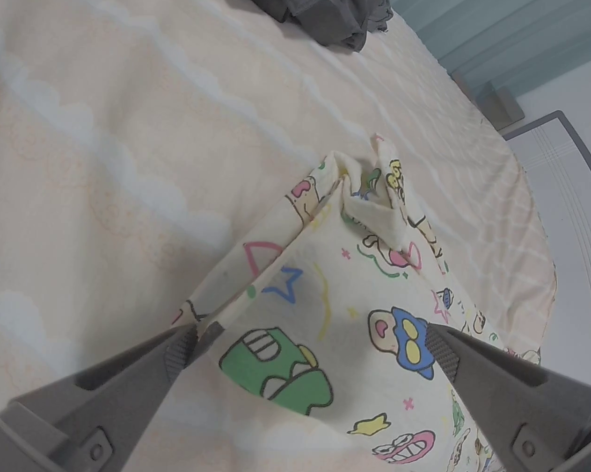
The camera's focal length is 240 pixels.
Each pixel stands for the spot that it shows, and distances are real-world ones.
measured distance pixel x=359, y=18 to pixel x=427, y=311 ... 36.0 centimetres
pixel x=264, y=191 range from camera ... 13.0 centimetres
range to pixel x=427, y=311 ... 15.3 centimetres
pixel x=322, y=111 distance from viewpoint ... 18.1 centimetres
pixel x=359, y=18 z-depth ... 24.4 centimetres
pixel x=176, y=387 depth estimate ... 8.5 centimetres
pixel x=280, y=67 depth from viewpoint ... 16.8 centimetres
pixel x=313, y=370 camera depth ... 10.3 centimetres
